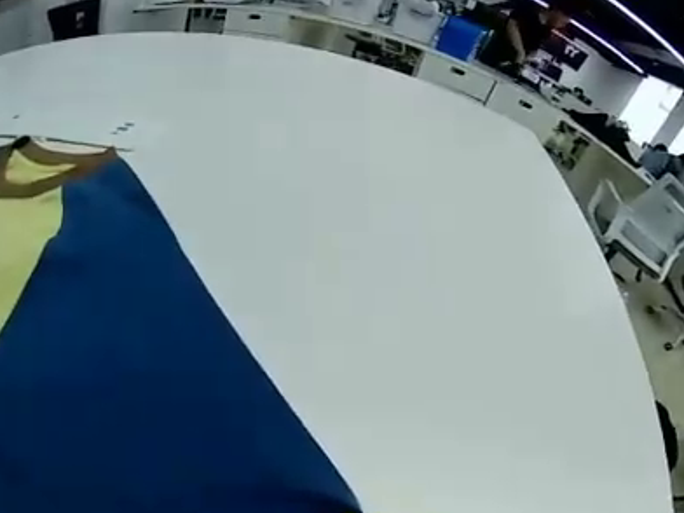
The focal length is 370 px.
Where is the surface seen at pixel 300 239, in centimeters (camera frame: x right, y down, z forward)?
(-2.4, -1.0, 21.3)

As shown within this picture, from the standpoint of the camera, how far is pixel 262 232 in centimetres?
21.0

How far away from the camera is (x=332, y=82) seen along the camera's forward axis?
50.6 cm

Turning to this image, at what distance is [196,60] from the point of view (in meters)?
0.502

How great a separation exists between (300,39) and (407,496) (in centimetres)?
248.8

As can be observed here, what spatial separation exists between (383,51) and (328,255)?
14.193 feet

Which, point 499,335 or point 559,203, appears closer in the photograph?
point 499,335

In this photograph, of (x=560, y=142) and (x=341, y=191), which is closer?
(x=341, y=191)

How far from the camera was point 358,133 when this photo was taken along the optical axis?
0.367 metres

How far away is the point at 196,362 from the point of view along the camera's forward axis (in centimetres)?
13.4

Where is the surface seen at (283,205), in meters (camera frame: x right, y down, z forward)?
(-0.037, -0.034, 0.236)

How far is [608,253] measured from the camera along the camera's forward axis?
177.6cm

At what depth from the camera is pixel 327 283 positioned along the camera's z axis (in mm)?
191

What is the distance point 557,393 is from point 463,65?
196.3 cm

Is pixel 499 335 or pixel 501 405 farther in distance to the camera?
pixel 499 335

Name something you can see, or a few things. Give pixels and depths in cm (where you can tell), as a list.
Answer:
- blue panel (116, 403): 11.0 cm
- collar (47, 163)

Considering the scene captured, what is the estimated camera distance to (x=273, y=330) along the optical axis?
0.161 metres

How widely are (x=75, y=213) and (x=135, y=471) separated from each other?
0.160m
